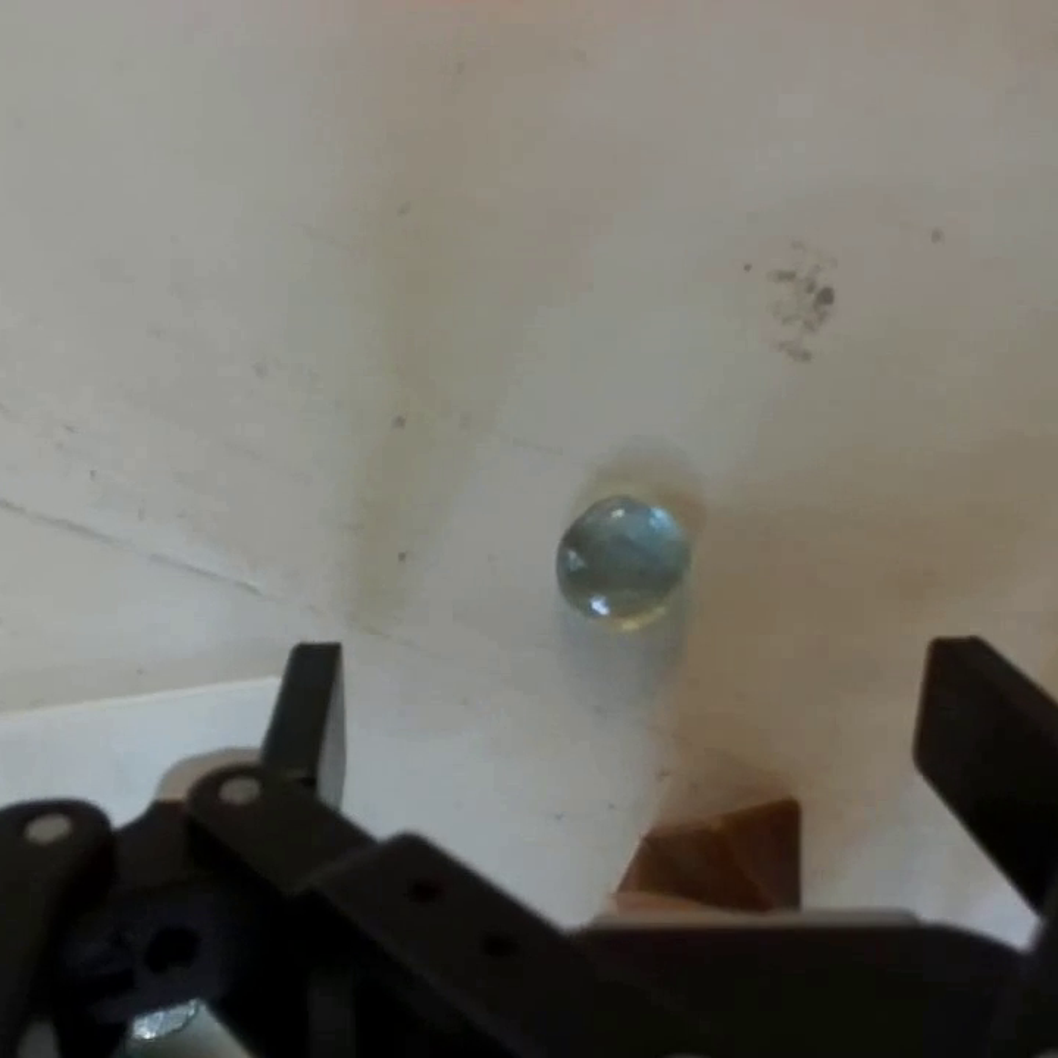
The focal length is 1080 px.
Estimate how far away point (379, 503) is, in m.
0.162
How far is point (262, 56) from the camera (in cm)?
14.6
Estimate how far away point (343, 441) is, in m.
0.159
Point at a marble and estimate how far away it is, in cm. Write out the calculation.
Position in the image: (625, 562)
Edge pixels: (598, 621), (647, 499)
Size in pixels = √((647 - 598)² + (621 - 499)²) = 131 px
Real size ≈ 2.0 cm
Distance from the camera = focal length × real size / size in pixels = 1080 × 2.0 / 131 = 16.5 cm
